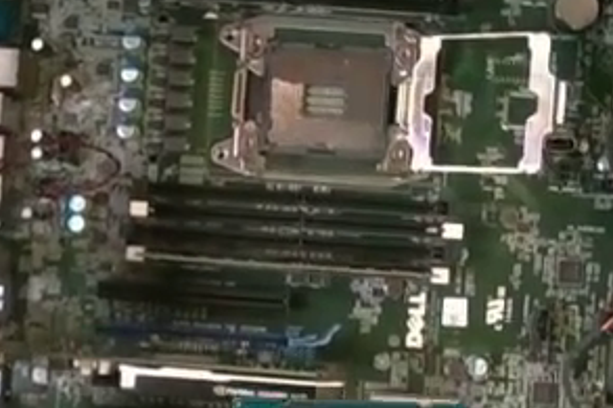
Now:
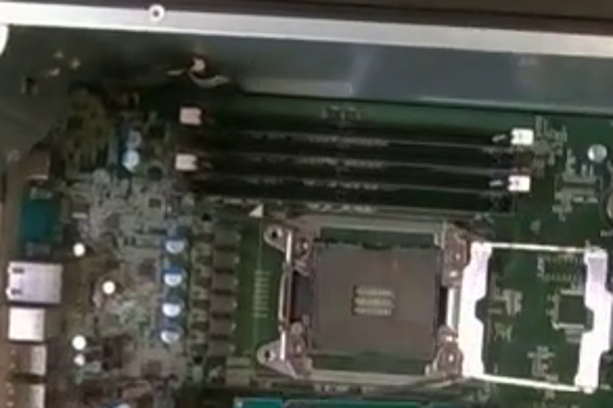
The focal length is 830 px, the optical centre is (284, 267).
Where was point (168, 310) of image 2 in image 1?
[124, 106]
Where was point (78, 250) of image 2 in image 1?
[36, 44]
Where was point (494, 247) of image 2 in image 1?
[443, 40]
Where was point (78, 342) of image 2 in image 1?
[35, 135]
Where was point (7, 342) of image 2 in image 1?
out of view
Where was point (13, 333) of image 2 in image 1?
out of view
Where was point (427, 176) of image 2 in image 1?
out of view
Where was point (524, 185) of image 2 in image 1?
out of view
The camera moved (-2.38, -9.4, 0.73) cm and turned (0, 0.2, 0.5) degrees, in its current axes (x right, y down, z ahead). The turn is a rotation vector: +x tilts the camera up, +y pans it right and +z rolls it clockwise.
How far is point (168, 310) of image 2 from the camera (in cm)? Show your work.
Match in image 1: (124, 106)
Lens distortion: small
Without the rotation = (124, 106) rotated by (0, -0.2, -0.5) degrees = (120, 107)
Disparity in y = 107 - 310 = -203 px
Pixels from centre = 107 - 267 = -160 px
Depth = (focal length × move down - pixels from centre × move ahead) / disparity = (830 × (-9.4) - (-160) × 0.73) / (-203) = (-7802 - (-116.8)) / (-203) = -7685.2 / (-203) = 37.9 cm
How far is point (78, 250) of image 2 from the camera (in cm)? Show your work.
Match in image 1: (36, 44)
Lens distortion: small
Without the rotation = (36, 44) rotated by (0, -0.2, -0.5) degrees = (31, 46)
Disparity in y = 46 - 250 = -204 px
Pixels from centre = 46 - 267 = -221 px
Depth = (focal length × move down - pixels from centre × move ahead) / disparity = (830 × (-9.4) - (-221) × 0.73) / (-204) = (-7802 - (-161.33)) / (-204) = -7640.67 / (-204) = 37.5 cm
